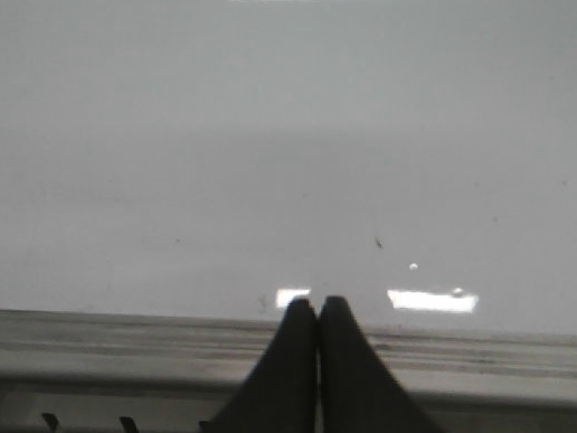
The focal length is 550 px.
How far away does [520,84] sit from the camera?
0.174 metres

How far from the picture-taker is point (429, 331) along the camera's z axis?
165 millimetres

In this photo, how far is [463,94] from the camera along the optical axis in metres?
0.175

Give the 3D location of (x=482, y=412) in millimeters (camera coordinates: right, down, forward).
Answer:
(56, 57, 160)

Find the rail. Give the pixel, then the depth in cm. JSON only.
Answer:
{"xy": [536, 361], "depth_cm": 15.9}

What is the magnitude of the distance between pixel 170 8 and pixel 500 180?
0.406 ft

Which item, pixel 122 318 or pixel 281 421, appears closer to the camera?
pixel 281 421

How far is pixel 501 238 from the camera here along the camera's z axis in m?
0.172

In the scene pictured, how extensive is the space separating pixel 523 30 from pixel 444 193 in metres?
0.060

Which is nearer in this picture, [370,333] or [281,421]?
[281,421]

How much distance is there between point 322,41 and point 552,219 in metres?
0.094

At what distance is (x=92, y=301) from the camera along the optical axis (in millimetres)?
180

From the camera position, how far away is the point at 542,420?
15.9cm

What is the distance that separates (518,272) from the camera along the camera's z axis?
0.170 m

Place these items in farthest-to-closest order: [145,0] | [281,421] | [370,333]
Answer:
[145,0] > [370,333] > [281,421]

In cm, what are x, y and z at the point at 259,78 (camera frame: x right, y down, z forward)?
(-1.0, -4.6, 18.2)

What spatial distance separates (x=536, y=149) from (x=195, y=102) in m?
0.112

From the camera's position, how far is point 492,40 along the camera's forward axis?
0.577ft
